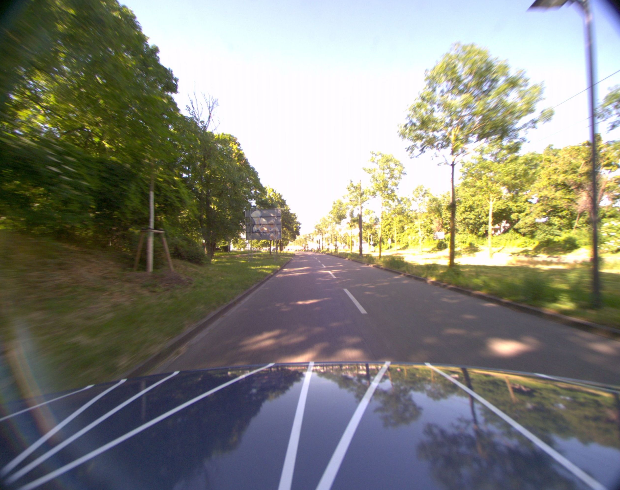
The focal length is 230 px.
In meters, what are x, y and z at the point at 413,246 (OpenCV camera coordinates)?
(24.91, 0.29, 53.55)

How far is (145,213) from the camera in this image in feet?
24.3

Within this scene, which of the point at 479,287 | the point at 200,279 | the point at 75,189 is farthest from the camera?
the point at 200,279

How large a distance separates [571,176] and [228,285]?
31.4m

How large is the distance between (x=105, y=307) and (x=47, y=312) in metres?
0.79

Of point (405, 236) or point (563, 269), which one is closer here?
point (563, 269)

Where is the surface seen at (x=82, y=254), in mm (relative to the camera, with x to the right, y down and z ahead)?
(-6513, 277, 6537)

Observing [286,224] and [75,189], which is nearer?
[75,189]

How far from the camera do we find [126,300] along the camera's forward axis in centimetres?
494

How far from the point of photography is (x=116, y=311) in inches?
171

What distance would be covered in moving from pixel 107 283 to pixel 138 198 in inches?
123

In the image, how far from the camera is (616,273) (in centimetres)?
970

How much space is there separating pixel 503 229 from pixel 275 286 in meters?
38.5

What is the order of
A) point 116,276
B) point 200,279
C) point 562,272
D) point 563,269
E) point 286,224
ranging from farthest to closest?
point 286,224 > point 563,269 > point 562,272 > point 200,279 > point 116,276

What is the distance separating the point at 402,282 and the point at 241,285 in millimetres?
6703

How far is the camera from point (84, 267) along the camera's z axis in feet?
18.0

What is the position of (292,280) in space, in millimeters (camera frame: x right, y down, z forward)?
(-880, 1814, 11334)

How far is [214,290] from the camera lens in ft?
23.2

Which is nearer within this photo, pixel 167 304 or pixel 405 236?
pixel 167 304

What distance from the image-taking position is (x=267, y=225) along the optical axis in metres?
21.9

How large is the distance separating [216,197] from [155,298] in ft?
35.4

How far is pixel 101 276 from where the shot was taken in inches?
212

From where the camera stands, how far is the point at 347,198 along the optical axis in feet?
96.5
